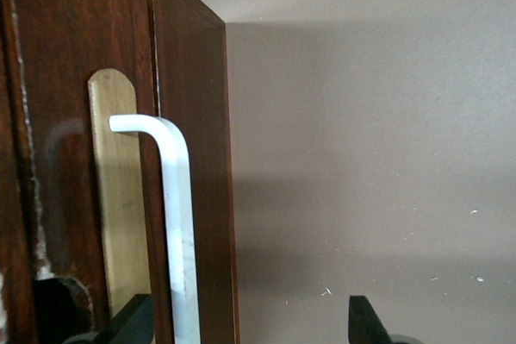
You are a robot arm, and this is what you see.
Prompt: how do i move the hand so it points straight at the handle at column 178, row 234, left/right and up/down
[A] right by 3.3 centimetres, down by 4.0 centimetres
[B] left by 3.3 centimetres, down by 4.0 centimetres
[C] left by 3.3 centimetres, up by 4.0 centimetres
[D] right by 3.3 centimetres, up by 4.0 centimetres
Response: C

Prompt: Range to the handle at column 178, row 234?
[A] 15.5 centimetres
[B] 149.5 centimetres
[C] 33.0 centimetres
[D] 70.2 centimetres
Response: A

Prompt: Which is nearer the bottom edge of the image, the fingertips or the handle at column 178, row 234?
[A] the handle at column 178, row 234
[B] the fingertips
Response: B

